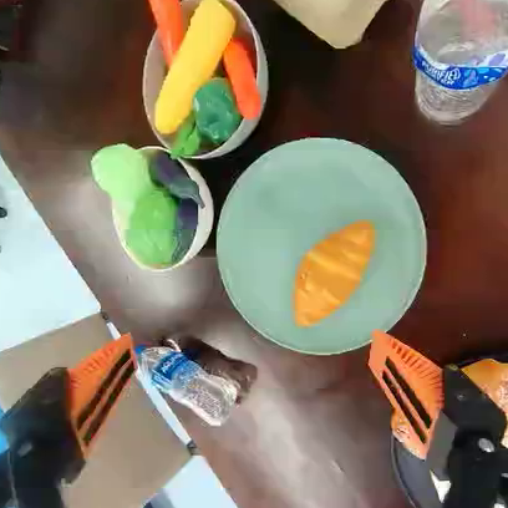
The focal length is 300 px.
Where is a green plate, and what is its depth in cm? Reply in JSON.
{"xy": [310, 187], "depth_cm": 35.6}
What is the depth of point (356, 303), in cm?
35.2
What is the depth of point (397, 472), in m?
0.355
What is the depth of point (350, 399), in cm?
38.6
